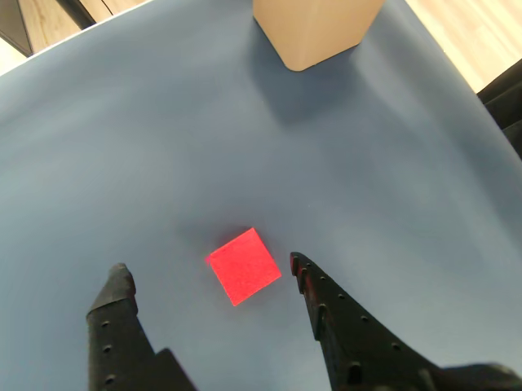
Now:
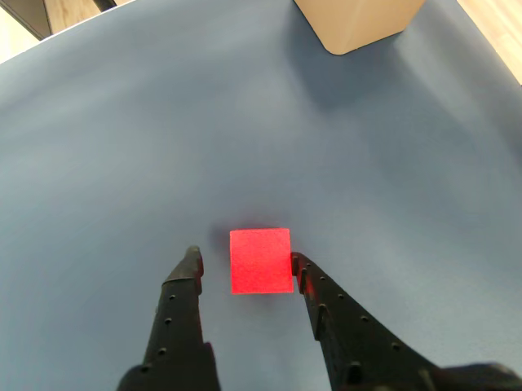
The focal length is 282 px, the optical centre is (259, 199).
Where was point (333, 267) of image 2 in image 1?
[367, 214]
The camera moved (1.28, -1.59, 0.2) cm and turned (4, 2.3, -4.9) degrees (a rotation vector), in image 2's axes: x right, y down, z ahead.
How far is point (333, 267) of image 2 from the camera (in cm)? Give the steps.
Same point in image 1: (367, 214)
Lens distortion: small
Corrected for the turn = (367, 214) rotated by (-4, -2.3, 4.9) degrees = (352, 242)
Parallax in y = 242 - 267 = -25 px
Pixels from centre = 242 - 199 = 43 px
Depth = (focal length * move down - pixels from centre * move ahead) / parallax = (282 * (-1.59) - 43 * 0.2) / (-25) = (-448.38 - 8.6) / (-25) = -456.98 / (-25) = 18.3 cm
